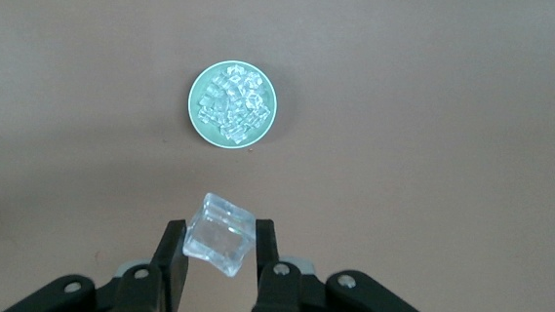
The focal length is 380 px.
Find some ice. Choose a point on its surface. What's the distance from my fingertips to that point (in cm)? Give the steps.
Where the fingertips would meet: at (220, 240), depth ≈ 16.4 cm
Ice: at (219, 238), depth ≈ 17.0 cm
Ahead = object depth - fingertip depth = 17.0 - 16.4 = 0.6 cm
Right of the fingertips ≈ -0.1 cm
Down from the fingertips ≈ 0.1 cm
Straight-line distance = sqrt(ahead^2 + right^2 + down^2) = sqrt(0.6^2 + (-0.1)^2 + 0.1^2) = 0.6 cm
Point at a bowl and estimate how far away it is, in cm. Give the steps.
Location: (209, 131)
Edge pixels: (188, 104), (276, 104)
Span in pixels = 276 - 188 = 88 px
True span ≈ 13.7 cm
Depth = focal length * true span / span in pixels = 380 * 13.7 / 88 = 59.2 cm
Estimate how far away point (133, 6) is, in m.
0.607
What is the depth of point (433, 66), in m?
0.638
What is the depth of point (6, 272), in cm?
63.3
